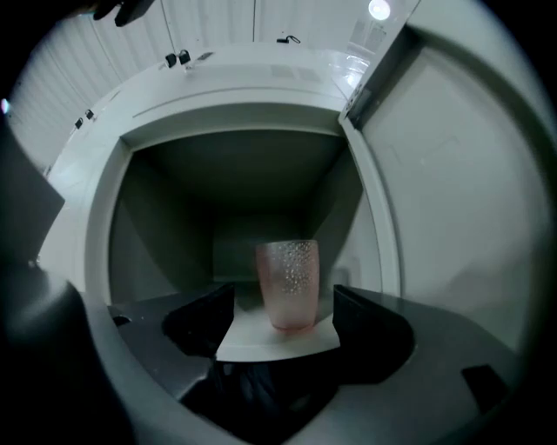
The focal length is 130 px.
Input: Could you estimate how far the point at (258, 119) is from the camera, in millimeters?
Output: 102 millimeters
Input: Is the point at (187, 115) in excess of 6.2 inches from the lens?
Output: no
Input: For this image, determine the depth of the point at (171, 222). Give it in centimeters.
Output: 21.4 centimeters
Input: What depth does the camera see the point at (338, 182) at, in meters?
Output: 0.193 meters
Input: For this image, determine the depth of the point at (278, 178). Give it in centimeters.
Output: 22.4 centimeters
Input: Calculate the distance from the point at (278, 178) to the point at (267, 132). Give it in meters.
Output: 0.106 meters
